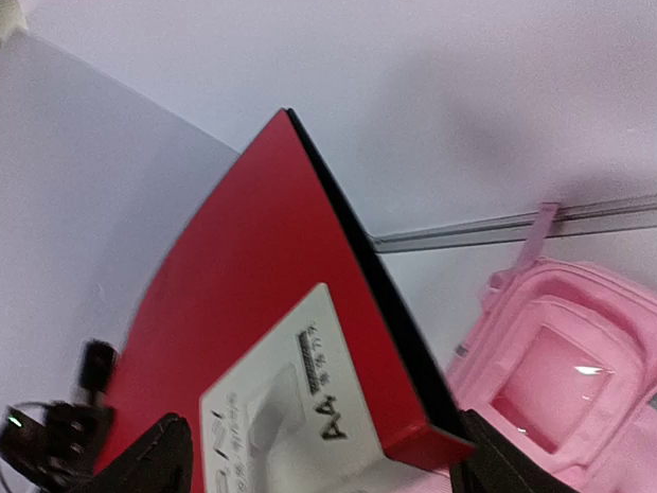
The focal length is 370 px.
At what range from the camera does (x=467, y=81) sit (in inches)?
12.47

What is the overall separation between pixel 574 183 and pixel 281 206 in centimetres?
38.1

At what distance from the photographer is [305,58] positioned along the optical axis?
0.385 meters

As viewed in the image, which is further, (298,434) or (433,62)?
(433,62)

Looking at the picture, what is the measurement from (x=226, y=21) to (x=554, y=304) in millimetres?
442

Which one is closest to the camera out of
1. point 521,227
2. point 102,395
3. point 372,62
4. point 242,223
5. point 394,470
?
point 394,470

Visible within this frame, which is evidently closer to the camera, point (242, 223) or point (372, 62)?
point (242, 223)

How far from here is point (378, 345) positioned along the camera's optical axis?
84 millimetres

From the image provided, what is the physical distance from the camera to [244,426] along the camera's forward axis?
4.24 inches

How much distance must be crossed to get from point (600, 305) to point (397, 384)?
21.9cm

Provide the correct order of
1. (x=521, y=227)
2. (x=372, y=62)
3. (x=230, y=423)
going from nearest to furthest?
1. (x=230, y=423)
2. (x=372, y=62)
3. (x=521, y=227)

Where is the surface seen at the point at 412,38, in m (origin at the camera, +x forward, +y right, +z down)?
(0.299, 0.080, -0.195)

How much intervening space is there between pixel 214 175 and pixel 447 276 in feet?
1.557

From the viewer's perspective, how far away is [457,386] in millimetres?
280

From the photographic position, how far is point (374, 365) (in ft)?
0.271

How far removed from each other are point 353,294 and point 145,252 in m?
0.633

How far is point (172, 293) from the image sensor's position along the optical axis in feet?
0.790

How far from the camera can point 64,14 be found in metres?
0.420

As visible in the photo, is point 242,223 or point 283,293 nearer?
point 283,293

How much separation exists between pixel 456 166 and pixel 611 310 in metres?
0.299

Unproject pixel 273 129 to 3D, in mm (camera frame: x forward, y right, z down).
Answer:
(230, -36, -77)

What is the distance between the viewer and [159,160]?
2.116 feet

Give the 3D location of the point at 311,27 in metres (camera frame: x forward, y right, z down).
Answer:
(0.333, -0.017, -0.228)
